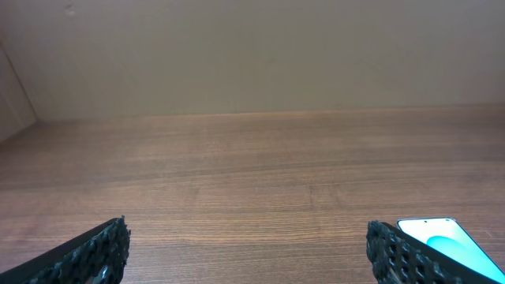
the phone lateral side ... Right.
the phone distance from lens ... 28.9 centimetres.
